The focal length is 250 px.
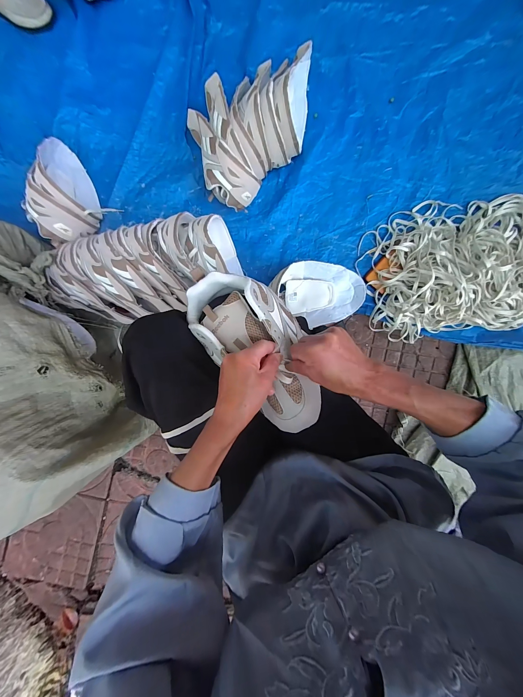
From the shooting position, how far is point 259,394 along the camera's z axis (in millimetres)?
282

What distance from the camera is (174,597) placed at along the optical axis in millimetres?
235

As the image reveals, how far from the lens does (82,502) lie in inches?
29.38

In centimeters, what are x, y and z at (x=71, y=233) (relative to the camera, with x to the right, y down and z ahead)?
(-47.3, -28.6, 63.5)

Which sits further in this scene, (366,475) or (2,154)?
(2,154)

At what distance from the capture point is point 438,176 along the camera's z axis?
639mm

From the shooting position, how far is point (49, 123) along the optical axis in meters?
0.71

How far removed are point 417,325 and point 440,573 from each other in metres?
0.56

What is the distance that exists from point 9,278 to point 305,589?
73.1 cm

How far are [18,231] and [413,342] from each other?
103.4 centimetres

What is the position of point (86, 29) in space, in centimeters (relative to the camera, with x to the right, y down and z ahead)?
(-47.9, -87.0, 69.6)

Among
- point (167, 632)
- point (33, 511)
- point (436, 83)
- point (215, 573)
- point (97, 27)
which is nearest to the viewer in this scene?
point (167, 632)

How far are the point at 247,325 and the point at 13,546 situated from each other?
1.00 metres

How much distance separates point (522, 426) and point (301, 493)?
25.7cm

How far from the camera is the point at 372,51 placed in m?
0.64

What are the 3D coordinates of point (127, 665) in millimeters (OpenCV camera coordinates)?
(-107, 252, 202)

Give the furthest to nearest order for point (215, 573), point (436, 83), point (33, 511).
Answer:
1. point (436, 83)
2. point (33, 511)
3. point (215, 573)

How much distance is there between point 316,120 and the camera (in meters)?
0.66

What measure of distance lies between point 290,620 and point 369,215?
778 mm

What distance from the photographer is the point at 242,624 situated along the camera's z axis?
0.719 feet

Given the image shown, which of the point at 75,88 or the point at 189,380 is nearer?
the point at 189,380

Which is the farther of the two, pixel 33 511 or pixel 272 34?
pixel 272 34

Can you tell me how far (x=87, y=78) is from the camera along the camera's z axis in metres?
0.70
